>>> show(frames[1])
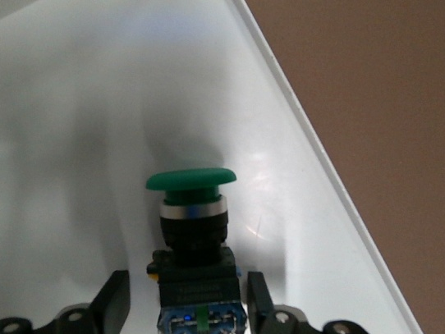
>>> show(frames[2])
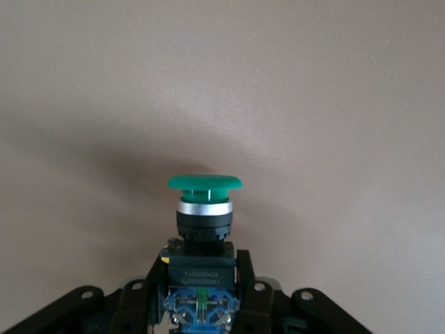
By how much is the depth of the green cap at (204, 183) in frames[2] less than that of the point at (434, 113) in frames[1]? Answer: 54 millimetres
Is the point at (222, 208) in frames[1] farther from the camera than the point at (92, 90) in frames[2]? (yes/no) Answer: no
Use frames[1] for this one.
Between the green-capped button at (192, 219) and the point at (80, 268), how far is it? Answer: 70 millimetres
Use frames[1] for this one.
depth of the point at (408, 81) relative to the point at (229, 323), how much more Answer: 53 millimetres
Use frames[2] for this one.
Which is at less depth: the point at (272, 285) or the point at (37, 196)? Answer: the point at (272, 285)
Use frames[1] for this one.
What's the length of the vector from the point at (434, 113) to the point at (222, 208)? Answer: 144 millimetres
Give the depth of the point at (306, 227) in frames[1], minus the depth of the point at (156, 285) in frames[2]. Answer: 50 millimetres
